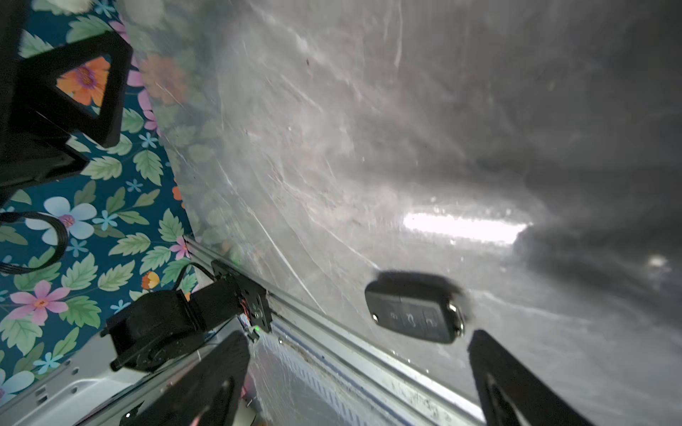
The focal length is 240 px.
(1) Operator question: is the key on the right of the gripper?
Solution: yep
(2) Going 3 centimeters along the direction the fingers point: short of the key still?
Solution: yep
